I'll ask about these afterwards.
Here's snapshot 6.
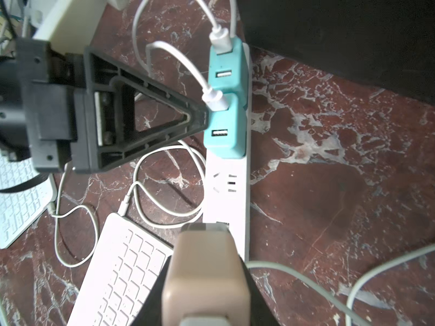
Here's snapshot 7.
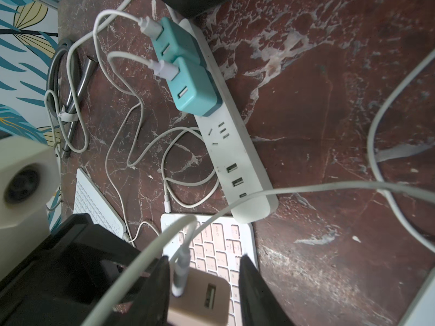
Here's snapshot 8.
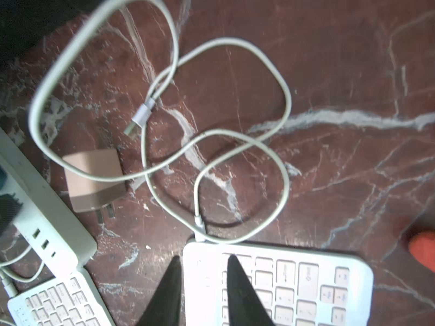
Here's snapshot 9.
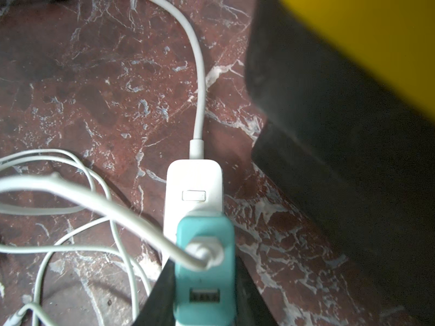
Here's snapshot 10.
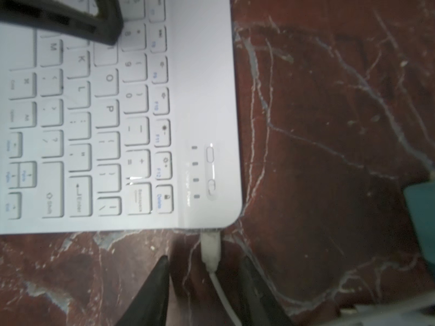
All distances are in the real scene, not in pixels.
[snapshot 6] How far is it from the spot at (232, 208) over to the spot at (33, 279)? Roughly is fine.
Roughly 33 centimetres.
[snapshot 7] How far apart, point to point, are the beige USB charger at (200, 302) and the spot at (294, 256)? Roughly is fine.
Roughly 11 centimetres.
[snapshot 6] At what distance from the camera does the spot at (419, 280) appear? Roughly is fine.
Roughly 15 centimetres.
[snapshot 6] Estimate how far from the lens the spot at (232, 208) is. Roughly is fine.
Roughly 17 centimetres.
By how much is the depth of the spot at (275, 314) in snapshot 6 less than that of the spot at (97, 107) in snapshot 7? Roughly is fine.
22 centimetres.
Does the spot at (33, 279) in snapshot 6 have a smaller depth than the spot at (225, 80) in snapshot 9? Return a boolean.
False
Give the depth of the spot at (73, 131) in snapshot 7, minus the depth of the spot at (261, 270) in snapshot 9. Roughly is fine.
32 centimetres.
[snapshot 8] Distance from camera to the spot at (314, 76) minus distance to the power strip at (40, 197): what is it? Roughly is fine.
Roughly -4 centimetres.
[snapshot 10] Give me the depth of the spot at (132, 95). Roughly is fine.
Roughly 10 centimetres.
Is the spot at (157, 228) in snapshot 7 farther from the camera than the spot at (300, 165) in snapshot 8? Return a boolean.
True
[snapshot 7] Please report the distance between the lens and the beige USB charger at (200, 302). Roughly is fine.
Roughly 11 centimetres.
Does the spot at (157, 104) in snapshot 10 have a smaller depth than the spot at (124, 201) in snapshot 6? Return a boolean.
True
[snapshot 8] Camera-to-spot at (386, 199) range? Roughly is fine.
Roughly 14 centimetres.
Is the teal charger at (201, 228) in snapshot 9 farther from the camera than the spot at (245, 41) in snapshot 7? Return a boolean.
False
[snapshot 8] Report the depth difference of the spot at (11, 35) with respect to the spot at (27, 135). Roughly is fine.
Roughly -4 centimetres.
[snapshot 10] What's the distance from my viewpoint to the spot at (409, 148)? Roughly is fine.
Roughly 10 centimetres.
